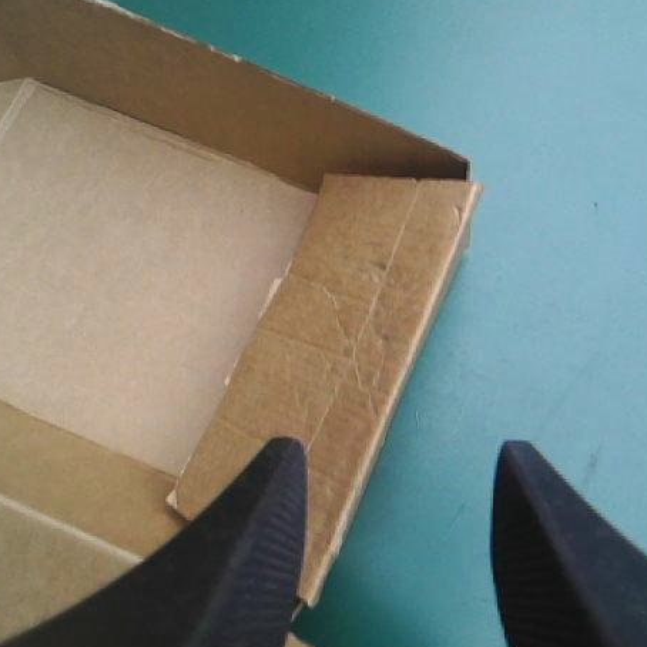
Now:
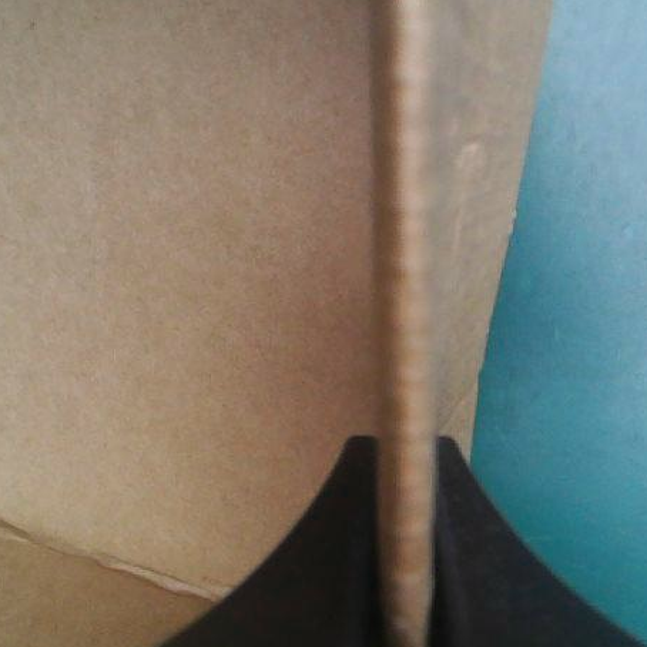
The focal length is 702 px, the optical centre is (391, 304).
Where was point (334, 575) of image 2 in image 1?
on the gripper
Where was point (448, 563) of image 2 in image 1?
on the gripper
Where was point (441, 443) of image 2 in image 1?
on the gripper
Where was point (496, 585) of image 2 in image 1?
on the gripper
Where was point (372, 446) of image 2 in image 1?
on the gripper
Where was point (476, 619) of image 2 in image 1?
on the gripper
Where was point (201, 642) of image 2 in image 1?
on the gripper
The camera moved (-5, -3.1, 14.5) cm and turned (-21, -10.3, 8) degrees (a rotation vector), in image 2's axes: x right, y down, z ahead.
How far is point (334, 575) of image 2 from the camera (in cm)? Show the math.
In image 1: it moves with the camera, so can't triangulate
Depth by eye ≈ 7.8 cm
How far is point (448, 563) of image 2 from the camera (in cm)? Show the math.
In image 1: it moves with the camera, so can't triangulate
Depth by eye ≈ 8.1 cm
